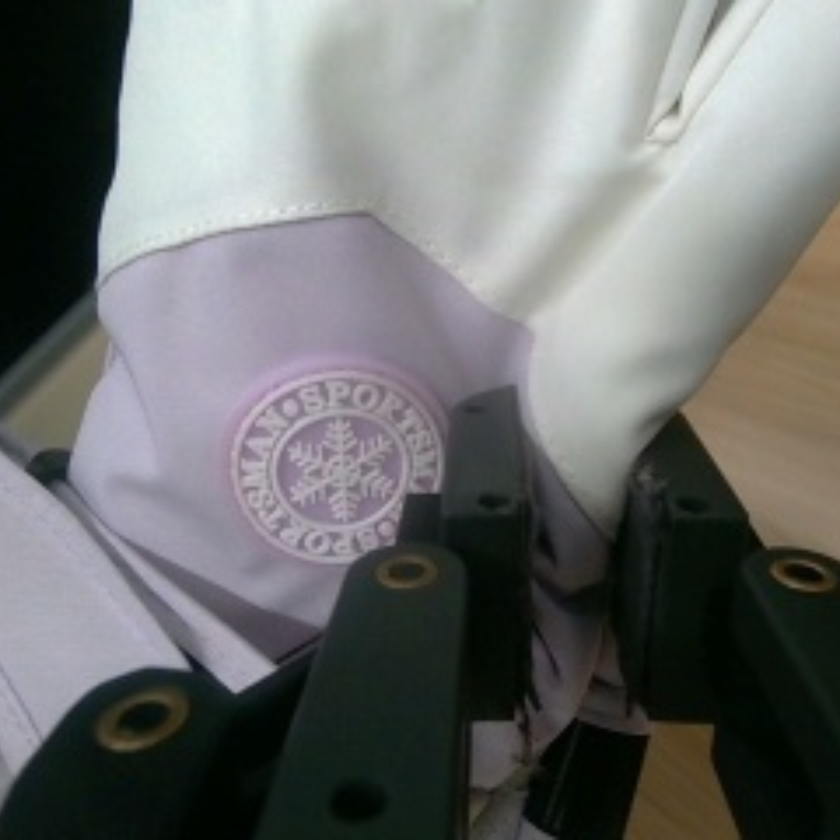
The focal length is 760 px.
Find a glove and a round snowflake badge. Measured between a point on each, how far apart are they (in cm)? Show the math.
Glove: pixel (446, 141), depth ≈ 8.7 cm
Round snowflake badge: pixel (337, 463), depth ≈ 9.3 cm
Offset in the image plane ≈ 4.0 cm
Depth offset = 9.3 - 8.7 = 0.6 cm
Straight-line distance = sqrt(offset in the image plane^2 + depth offset^2) = sqrt(4.0^2 + 0.6^2) = 4.0 cm
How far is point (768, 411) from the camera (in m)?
0.290
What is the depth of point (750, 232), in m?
0.081
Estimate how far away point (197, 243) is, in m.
0.085
